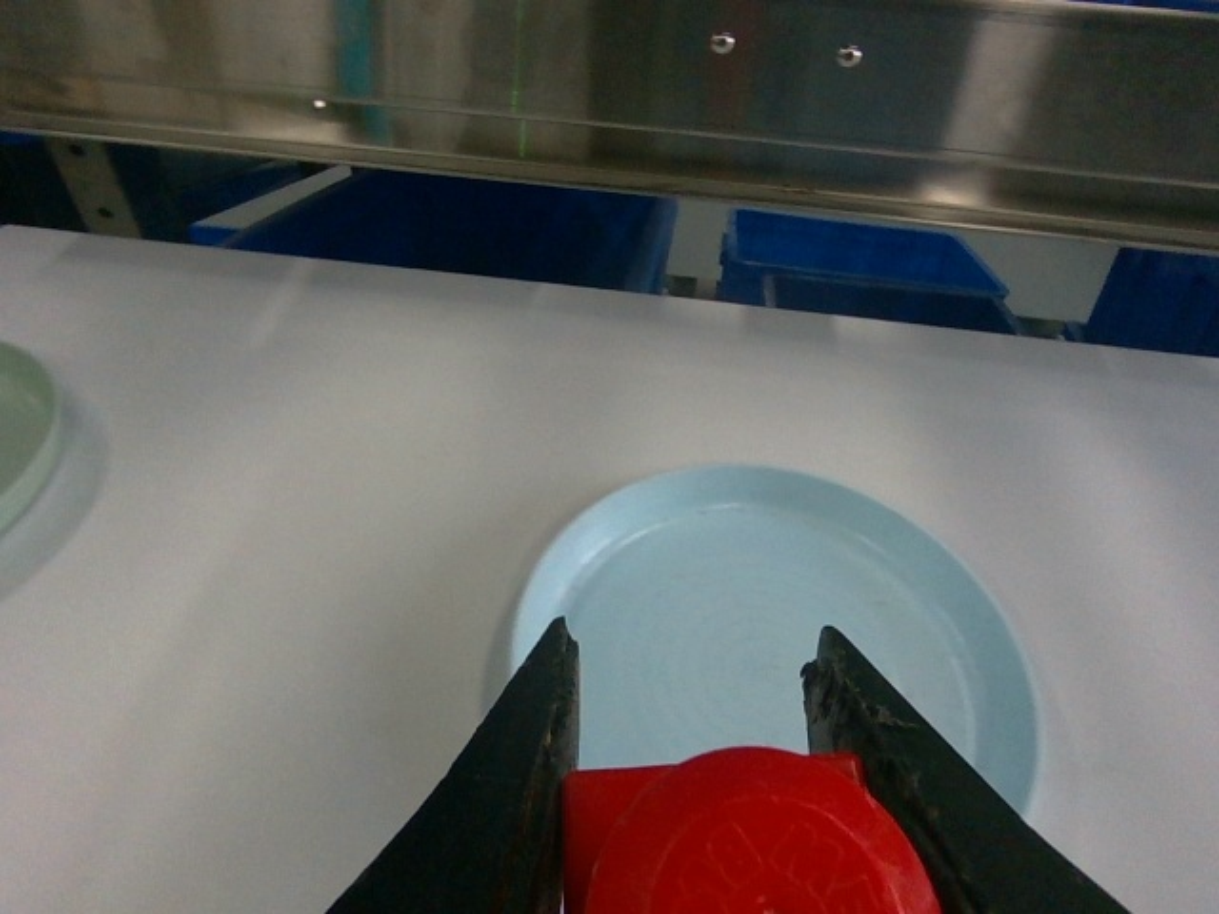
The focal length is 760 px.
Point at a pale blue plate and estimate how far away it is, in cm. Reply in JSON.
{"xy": [696, 581], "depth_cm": 30.8}
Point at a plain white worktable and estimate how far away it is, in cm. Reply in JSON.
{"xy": [324, 467], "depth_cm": 35.0}
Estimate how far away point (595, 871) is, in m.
0.064
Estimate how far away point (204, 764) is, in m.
0.249
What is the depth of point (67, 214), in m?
0.637
